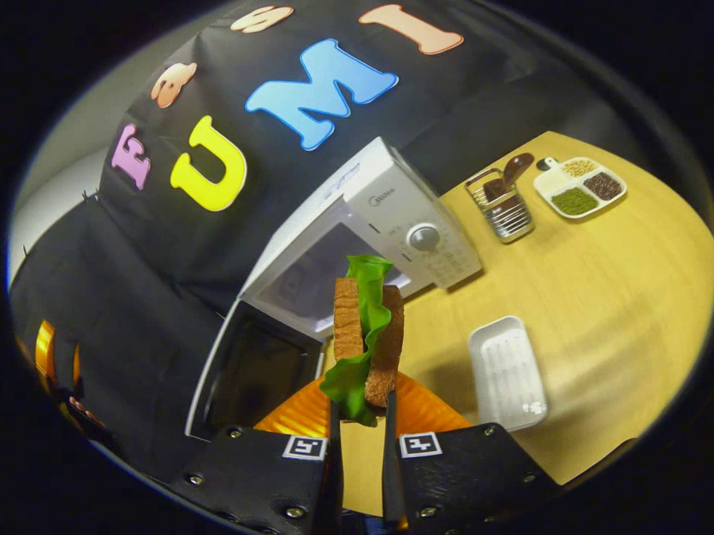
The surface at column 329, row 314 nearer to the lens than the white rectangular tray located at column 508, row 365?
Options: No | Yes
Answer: No
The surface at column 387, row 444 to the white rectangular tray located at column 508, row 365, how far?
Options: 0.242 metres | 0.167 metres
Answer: 0.242 metres
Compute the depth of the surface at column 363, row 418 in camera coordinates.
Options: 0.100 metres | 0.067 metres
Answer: 0.100 metres
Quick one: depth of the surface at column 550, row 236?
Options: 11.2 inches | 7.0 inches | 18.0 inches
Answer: 11.2 inches
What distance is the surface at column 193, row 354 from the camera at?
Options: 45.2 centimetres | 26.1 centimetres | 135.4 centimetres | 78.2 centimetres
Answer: 78.2 centimetres
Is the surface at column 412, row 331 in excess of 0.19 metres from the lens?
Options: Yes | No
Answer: Yes
